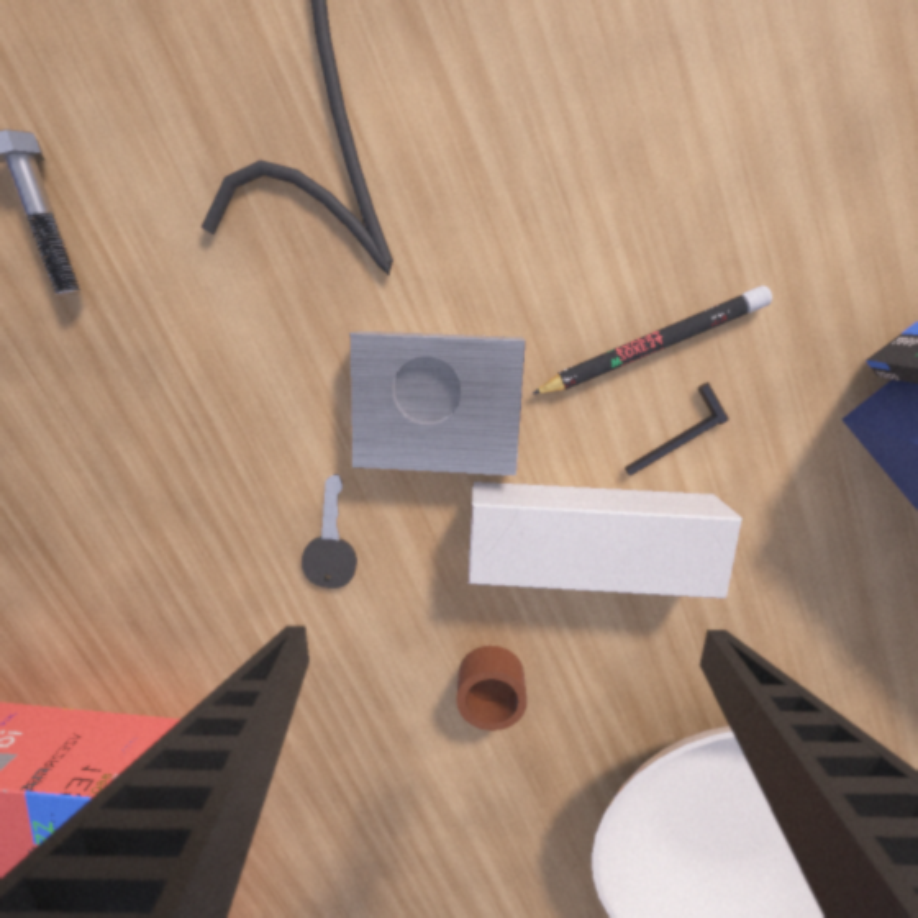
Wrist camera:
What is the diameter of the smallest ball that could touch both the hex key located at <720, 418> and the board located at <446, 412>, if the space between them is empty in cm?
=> 4.8 cm
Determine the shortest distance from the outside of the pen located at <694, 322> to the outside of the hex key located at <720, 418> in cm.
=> 2.1 cm
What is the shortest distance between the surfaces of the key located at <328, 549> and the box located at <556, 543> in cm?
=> 5.4 cm
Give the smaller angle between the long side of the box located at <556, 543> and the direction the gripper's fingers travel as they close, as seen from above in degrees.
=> 2 deg
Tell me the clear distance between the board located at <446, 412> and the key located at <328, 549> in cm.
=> 1.3 cm
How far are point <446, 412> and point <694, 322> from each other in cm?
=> 10.5 cm
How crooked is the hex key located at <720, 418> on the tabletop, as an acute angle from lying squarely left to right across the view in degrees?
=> 34 deg
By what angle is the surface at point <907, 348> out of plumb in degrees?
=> 0 deg
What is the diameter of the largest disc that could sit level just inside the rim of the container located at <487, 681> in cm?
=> 2.5 cm
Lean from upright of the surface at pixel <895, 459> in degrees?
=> 0 deg
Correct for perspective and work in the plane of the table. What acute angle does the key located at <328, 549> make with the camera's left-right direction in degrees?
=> 82 deg
